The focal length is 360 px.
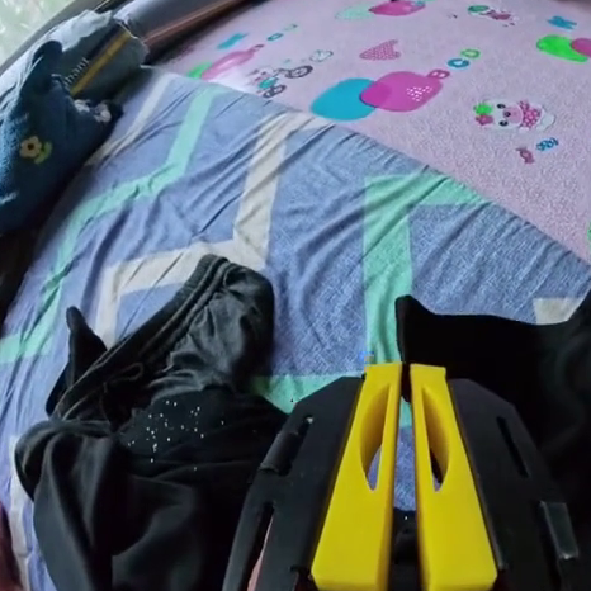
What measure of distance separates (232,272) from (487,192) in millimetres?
386

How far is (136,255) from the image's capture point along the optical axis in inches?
23.43

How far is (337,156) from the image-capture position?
21.23 inches

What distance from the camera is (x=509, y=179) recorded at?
0.49 m

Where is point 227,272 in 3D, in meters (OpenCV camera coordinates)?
(-0.085, -0.030, 0.456)

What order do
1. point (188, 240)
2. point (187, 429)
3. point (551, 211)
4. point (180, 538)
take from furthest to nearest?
point (188, 240)
point (551, 211)
point (187, 429)
point (180, 538)

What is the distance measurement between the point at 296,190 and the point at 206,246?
0.15 m

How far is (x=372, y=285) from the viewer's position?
41.3 centimetres

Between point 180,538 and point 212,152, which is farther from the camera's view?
point 212,152

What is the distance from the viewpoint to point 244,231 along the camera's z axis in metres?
0.53

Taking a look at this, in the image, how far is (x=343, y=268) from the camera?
0.44 m

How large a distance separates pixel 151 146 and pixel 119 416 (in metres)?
0.57

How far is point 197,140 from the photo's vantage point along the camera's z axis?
2.267ft

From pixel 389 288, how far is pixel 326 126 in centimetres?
33.9

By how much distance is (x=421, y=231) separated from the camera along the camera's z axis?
42.6 cm

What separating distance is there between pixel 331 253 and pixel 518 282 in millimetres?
230

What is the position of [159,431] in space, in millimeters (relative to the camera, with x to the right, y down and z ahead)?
(-145, 127, 343)

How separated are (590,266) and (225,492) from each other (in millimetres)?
473

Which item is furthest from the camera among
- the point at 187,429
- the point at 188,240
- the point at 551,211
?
the point at 188,240

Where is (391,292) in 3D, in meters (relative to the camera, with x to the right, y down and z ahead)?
(0.108, -0.005, 0.400)

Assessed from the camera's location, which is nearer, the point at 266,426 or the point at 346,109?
the point at 266,426

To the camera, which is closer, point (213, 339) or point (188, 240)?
point (213, 339)

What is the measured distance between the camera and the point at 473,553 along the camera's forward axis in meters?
0.05
